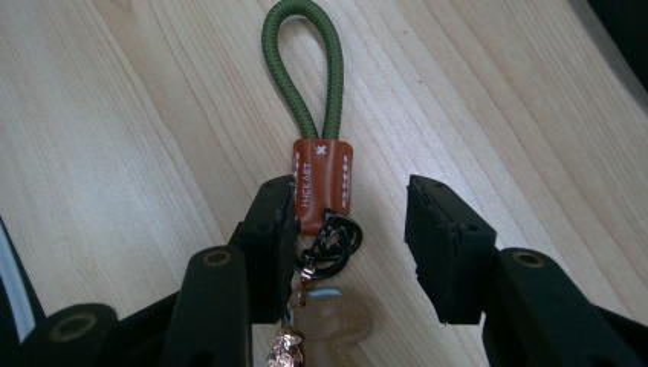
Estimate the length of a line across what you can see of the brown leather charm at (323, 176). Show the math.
Physical size ~ 3.2 cm
Opposite edges: (323, 139), (323, 217)
Size in the image = 217 - 139 = 78 px
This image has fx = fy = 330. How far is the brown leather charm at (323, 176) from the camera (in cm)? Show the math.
Depth = focal length * physical size / size in the image = 330 * 3.2 / 78 = 13.5 cm
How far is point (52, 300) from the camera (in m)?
0.150
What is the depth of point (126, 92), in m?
0.156
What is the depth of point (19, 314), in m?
0.149
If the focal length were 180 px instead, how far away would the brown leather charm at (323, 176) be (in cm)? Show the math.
Depth = focal length * physical size / size in the image = 180 * 3.2 / 78 = 7.4 cm
